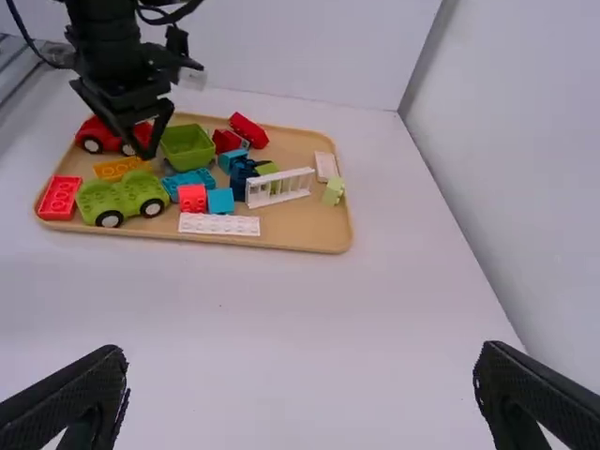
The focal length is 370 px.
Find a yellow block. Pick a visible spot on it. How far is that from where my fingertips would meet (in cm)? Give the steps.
Where the fingertips would meet: pixel (303, 364), depth ≈ 9.5 cm
Yellow block: pixel (111, 171), depth ≈ 45.3 cm
Ahead = object depth - fingertip depth = 45.3 - 9.5 = 35.8 cm
Right of the fingertips ≈ -23.6 cm
Down from the fingertips ≈ -10.7 cm
Straight-line distance = √(ahead² + right² + down²) = √(35.8² + (-23.6)² + (-10.7)²) = 44.2 cm
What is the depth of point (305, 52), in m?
0.682
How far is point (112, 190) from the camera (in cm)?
42.7
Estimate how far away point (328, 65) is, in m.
0.704
